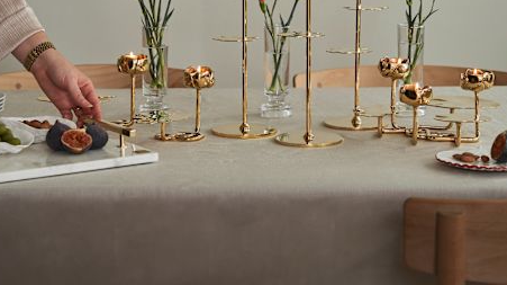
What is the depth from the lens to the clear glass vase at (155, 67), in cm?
192.1
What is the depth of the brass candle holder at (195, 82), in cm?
171.8
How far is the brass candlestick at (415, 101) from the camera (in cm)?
168.9
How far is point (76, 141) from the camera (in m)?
1.566
